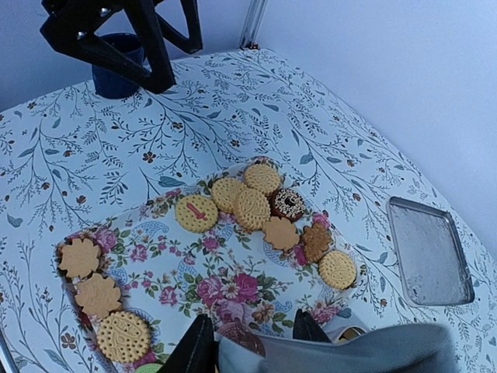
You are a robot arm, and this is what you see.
<question>Scanning this photo from top to bottom, which of the dark blue cup or the brown cookie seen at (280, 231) do you reach last?
A. the dark blue cup
B. the brown cookie</question>
<answer>B. the brown cookie</answer>
<question>If objects were handed over in order from the top of the image to the bottom, which of the dark blue cup or the brown cookie would be handed over first?
A. the brown cookie
B. the dark blue cup</question>
<answer>B. the dark blue cup</answer>
<question>If this photo were flipped vertically, which side of the brown cookie would the dark blue cup appear on, left or right?
A. right
B. left</question>
<answer>B. left</answer>
